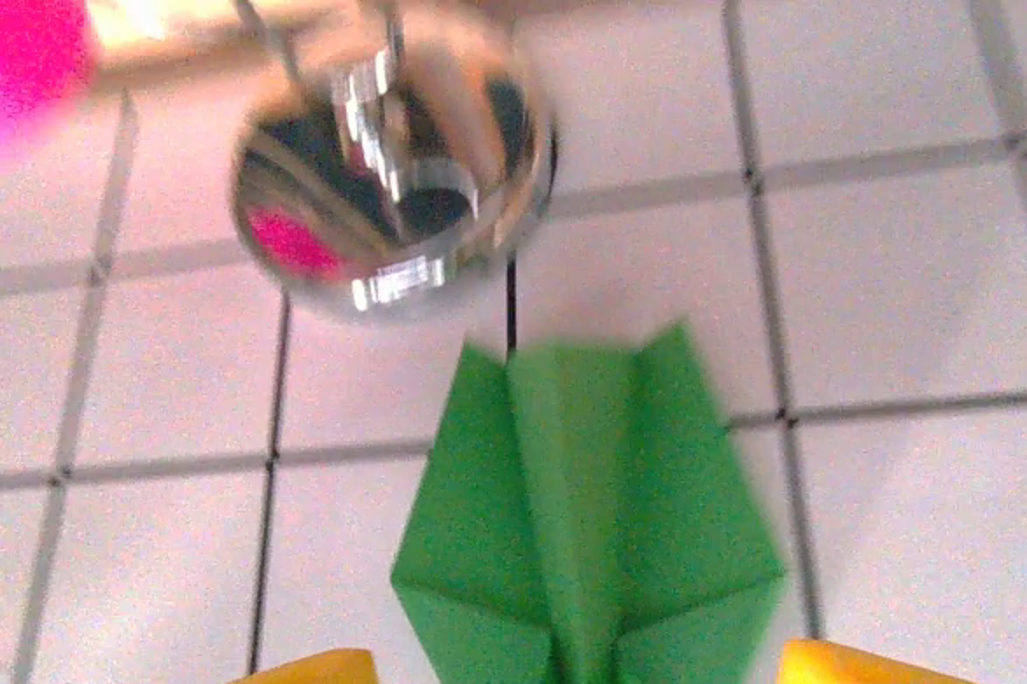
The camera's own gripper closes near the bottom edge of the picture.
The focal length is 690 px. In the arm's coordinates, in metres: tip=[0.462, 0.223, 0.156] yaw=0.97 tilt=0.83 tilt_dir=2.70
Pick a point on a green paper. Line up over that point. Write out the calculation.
Green paper: pixel (588, 572)
Spot straight below the gripper: (644, 679)
Offset right in the image ≈ -0.017 m
Offset up in the image ≈ 0.033 m
Image right, in the arm's axes = (cos(yaw), sin(yaw)) = (cos(0.97), sin(0.97)) = (0.565, 0.825)
Image up, in the arm's axes = (-sin(yaw), cos(yaw)) = (-0.825, 0.565)
Move = offset right · image right + offset up · image up = -0.017 · (0.565, 0.825) + 0.033 · (-0.825, 0.565) = (-0.037, 0.005) m
New position = tip + move = (0.462, 0.223) + (-0.037, 0.005) = (0.425, 0.228) m
Length of the move = √((-0.037)² + 0.005²) = 0.037 m
Already lined up (within 0.02 m)? 0.037 ≥ 0.02, so no
